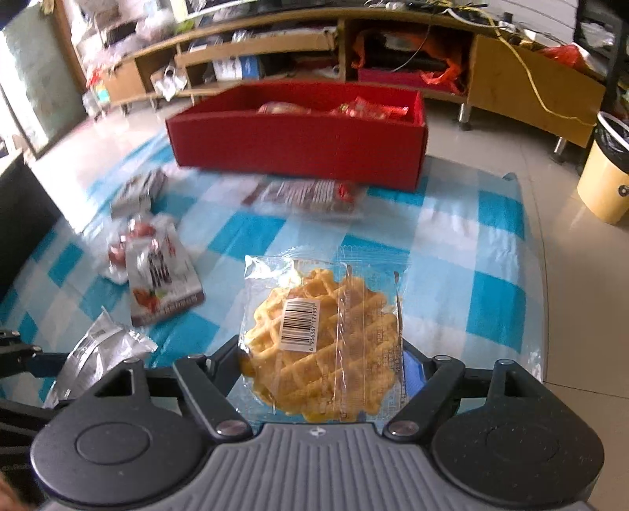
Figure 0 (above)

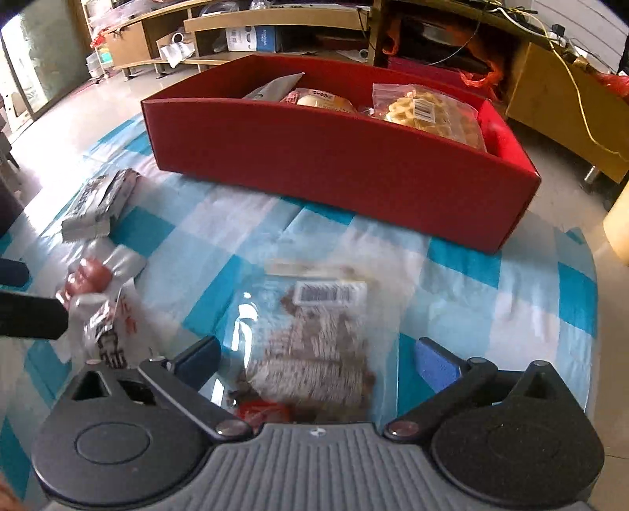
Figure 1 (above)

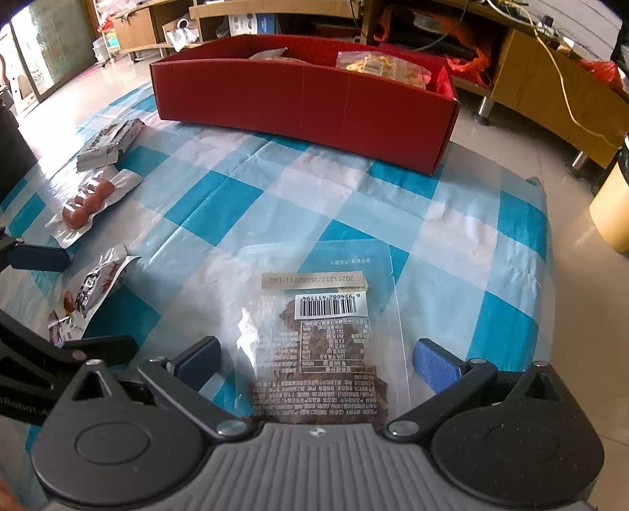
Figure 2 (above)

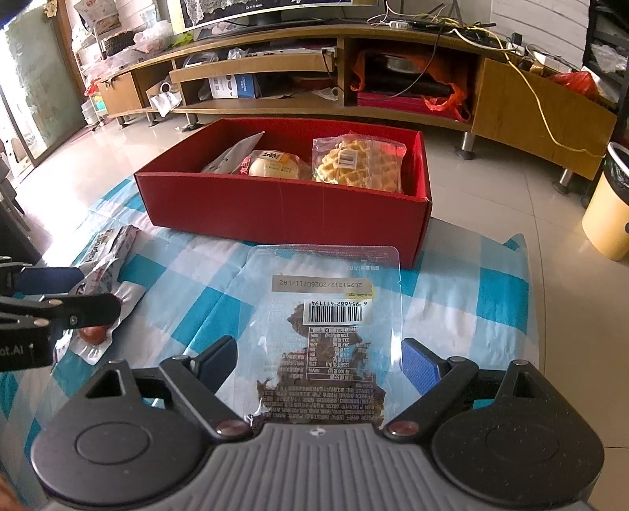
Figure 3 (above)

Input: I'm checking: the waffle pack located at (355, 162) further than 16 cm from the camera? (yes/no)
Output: Yes
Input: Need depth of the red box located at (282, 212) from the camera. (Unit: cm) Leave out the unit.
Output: 23
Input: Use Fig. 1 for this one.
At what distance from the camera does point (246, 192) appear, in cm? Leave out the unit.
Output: 21
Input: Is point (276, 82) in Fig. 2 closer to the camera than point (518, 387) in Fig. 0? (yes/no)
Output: No
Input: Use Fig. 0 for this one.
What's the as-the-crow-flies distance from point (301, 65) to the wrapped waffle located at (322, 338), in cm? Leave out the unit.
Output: 118
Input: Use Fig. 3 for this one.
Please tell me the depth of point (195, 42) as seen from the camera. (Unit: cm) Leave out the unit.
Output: 94
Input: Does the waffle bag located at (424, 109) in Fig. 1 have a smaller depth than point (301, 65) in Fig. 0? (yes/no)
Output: Yes
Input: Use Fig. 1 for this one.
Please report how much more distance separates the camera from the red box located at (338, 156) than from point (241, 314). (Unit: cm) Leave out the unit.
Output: 2
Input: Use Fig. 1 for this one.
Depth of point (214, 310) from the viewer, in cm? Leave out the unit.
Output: 16
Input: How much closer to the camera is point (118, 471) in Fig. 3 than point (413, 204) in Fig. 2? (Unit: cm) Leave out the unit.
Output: 17
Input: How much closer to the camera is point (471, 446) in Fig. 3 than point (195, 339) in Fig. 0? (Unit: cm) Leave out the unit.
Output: 15
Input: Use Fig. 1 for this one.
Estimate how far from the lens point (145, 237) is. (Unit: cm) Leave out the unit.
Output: 19
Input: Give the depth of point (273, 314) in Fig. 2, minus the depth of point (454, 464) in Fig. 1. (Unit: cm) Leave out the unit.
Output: 12
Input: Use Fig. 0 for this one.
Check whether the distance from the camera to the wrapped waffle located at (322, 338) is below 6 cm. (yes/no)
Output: No
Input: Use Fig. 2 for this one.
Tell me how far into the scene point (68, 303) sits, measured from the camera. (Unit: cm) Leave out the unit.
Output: 14
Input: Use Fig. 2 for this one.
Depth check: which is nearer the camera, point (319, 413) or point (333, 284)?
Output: point (319, 413)
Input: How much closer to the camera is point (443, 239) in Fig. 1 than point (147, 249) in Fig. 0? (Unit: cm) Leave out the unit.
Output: 4
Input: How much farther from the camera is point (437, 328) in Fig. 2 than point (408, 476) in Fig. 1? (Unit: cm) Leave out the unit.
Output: 11
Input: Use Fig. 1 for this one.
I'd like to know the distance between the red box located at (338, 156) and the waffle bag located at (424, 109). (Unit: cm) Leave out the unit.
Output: 9
